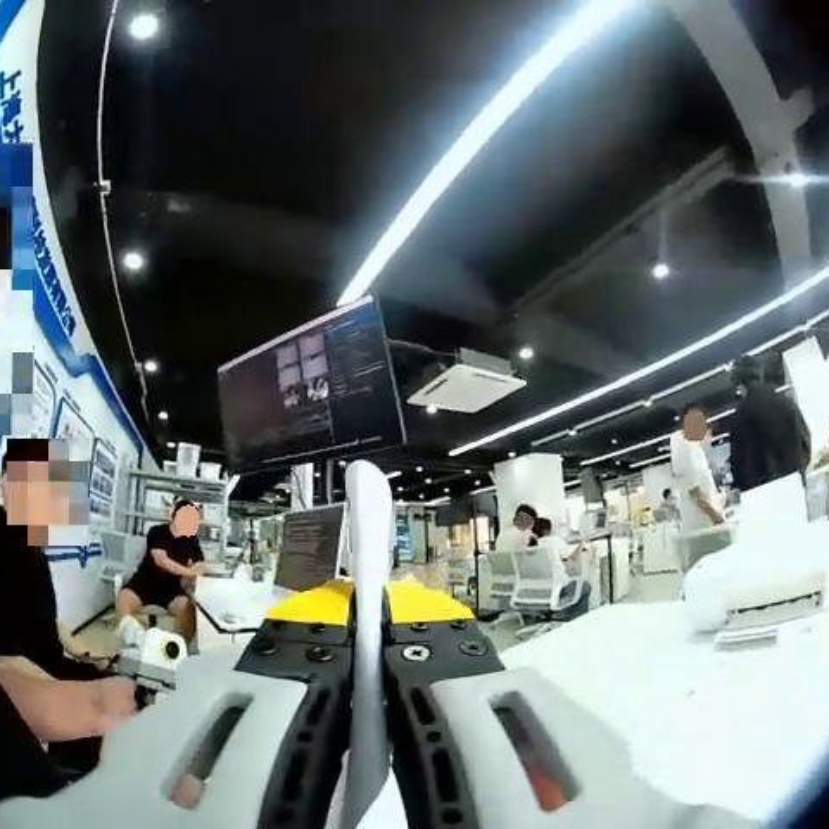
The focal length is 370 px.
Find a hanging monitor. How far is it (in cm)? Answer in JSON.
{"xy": [310, 384], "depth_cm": 91.1}
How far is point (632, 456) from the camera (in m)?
5.55
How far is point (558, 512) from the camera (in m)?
5.64
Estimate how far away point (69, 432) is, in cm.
225.8
